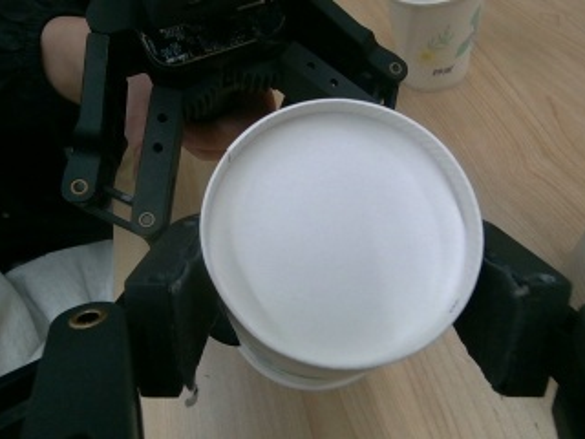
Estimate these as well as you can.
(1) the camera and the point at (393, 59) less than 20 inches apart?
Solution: Yes
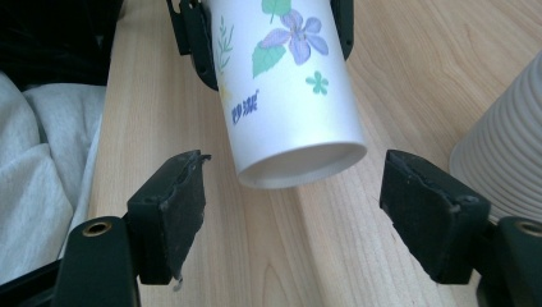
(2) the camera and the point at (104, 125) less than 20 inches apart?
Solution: Yes
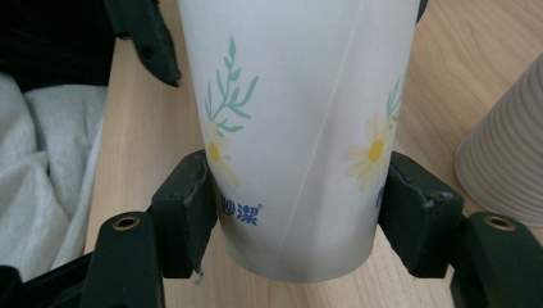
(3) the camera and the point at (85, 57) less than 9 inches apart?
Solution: No
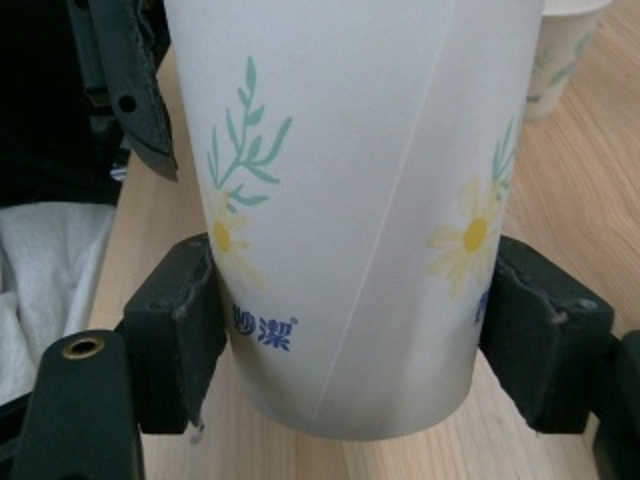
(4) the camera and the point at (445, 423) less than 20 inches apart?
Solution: Yes
